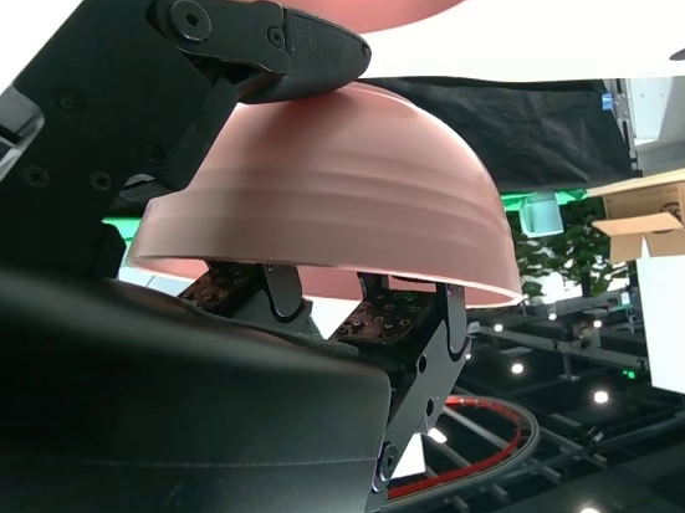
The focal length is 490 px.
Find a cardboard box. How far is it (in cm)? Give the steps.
Location: (673, 215)
Opposite edges: (651, 186), (663, 255)
Size in the image = √((663 - 651)² + (255 - 186)²) = 70 px
Real size ≈ 28.2 cm
Depth = focal length × real size / size in the image = 490 × 28.2 / 70 = 197.4 cm
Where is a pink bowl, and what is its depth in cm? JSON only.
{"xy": [346, 196], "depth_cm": 10.9}
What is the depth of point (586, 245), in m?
3.204
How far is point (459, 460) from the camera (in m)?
4.481
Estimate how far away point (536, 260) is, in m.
3.588
